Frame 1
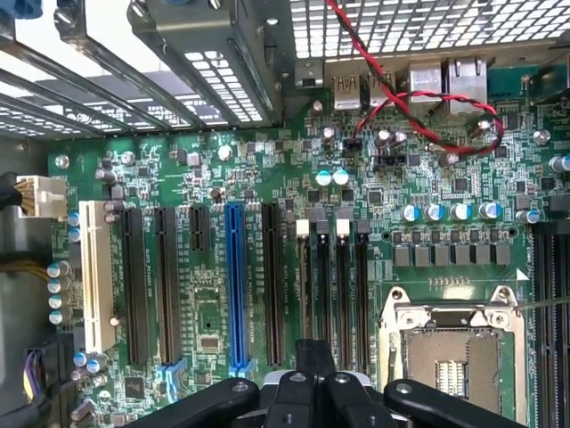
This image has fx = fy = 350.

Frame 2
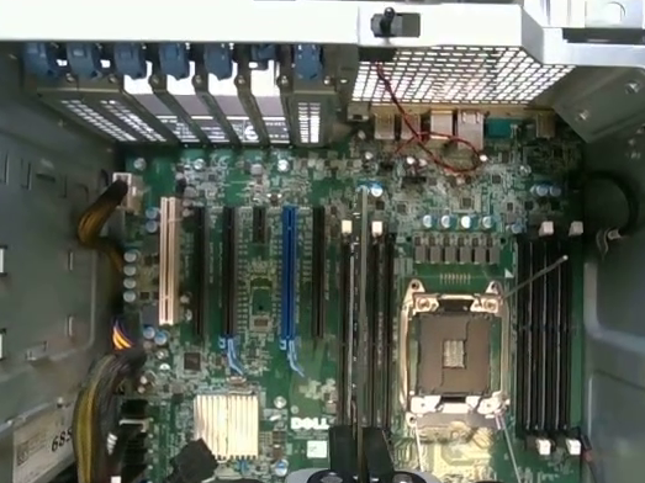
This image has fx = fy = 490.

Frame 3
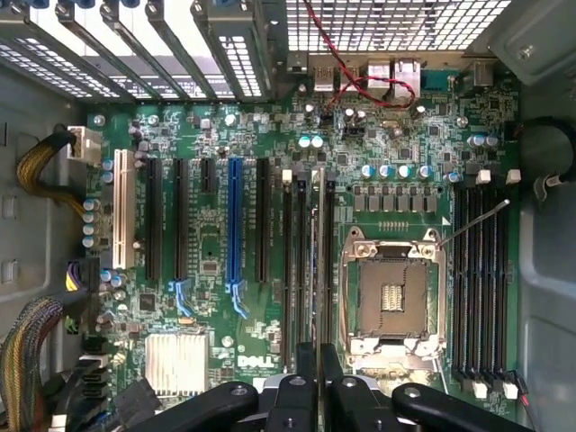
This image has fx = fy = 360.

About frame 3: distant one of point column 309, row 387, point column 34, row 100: Point column 34, row 100.
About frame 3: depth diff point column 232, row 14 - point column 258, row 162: -0.102 meters.
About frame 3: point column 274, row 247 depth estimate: 0.264 meters.
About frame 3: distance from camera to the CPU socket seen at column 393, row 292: 0.260 meters.
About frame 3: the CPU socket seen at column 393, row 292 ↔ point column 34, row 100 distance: 0.277 meters.
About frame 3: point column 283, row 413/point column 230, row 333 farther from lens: Point column 230, row 333.
